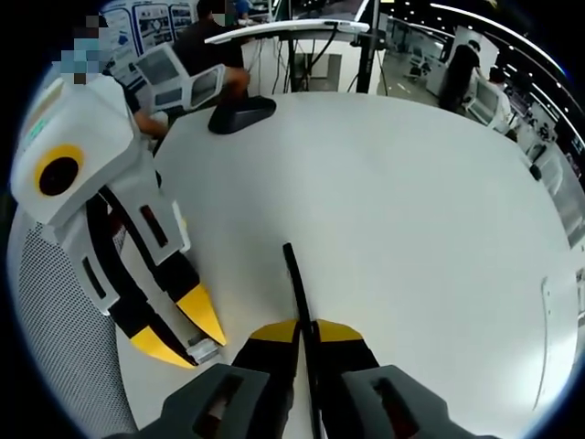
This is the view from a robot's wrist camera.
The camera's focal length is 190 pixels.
The camera is separated from the spot at 442,103 by 77.9 in.
Checking the spot at 166,168 against the spot at 305,251, the one with less depth is the spot at 305,251.
In the real scene, the spot at 272,322 and the spot at 442,103 are separated by 141.1 in, point to point.
